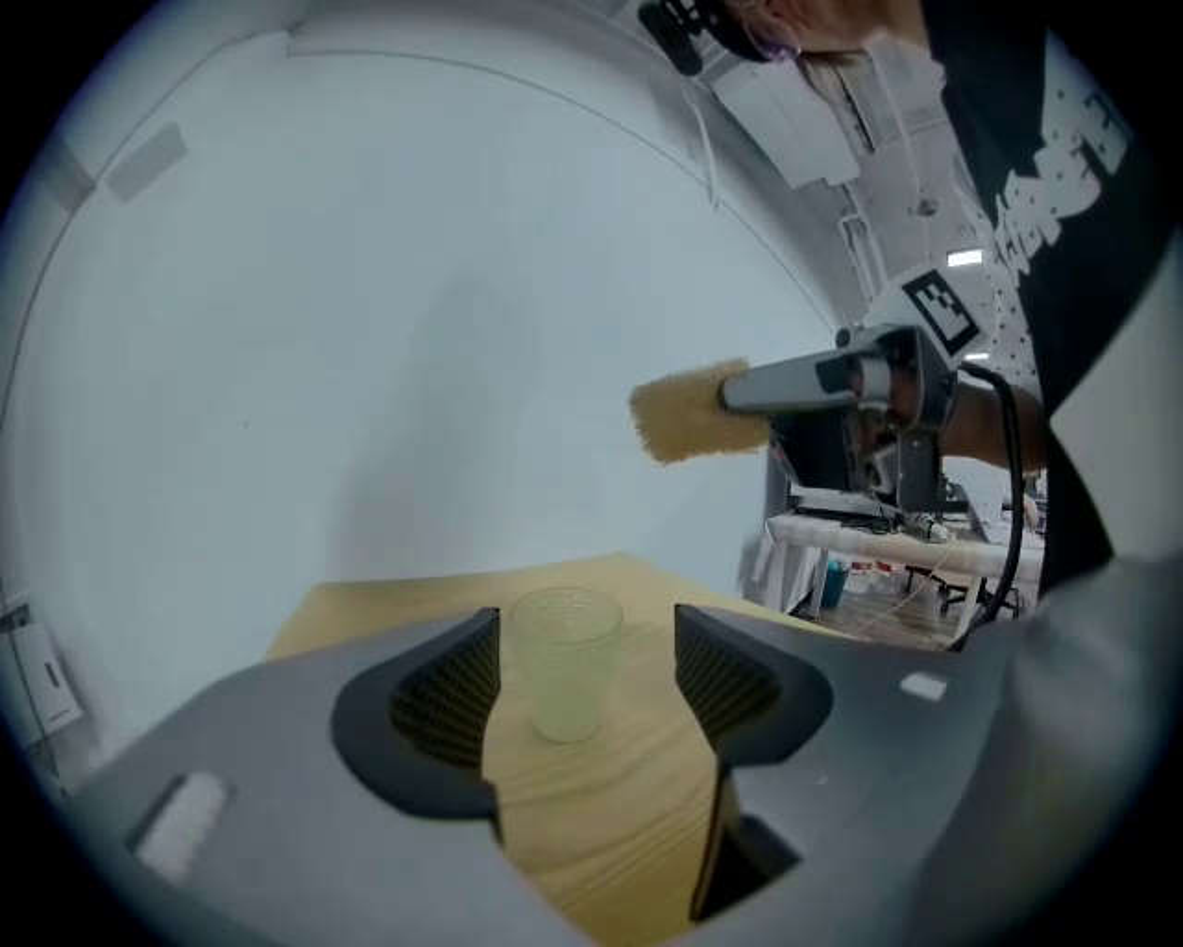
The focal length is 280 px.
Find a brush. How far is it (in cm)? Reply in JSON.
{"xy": [679, 415], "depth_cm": 17.4}
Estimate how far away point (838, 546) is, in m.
0.633
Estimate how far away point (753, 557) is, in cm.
94.3
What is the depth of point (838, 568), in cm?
129.2
